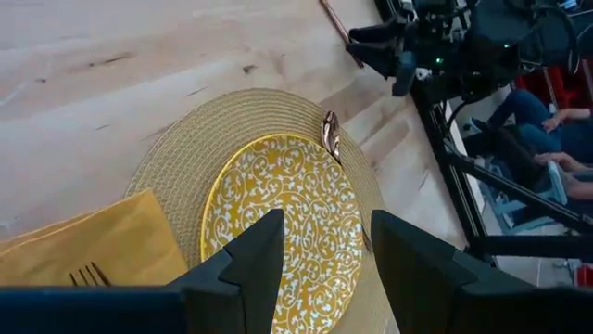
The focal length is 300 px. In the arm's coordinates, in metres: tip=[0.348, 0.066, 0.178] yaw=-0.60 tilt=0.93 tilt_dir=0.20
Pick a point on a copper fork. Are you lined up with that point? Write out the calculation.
Copper fork: pixel (88, 275)
Where the gripper would land if lowered vertically: (160, 237)
Gap right in the image ≈ -0.043 m
Gap up in the image ≈ -0.026 m
Image right, in the arm's axes = (cos(yaw), sin(yaw)) = (cos(-0.60), sin(-0.60)) = (0.825, -0.565)
Image up, in the arm's axes = (-sin(yaw), cos(yaw)) = (0.565, 0.825)
Move = gap right * image right + gap up * image up = -0.043 * (0.825, -0.565) + (-0.026) * (0.565, 0.825) = (-0.050, 0.003) m
Target = tip + move = (0.348, 0.066) + (-0.050, 0.003) = (0.298, 0.069) m
Length of the move = sqrt((-0.050)^2 + 0.003^2) = 0.050 m
Lined up (within 0.02 m)? 0.050 >= 0.02, so no
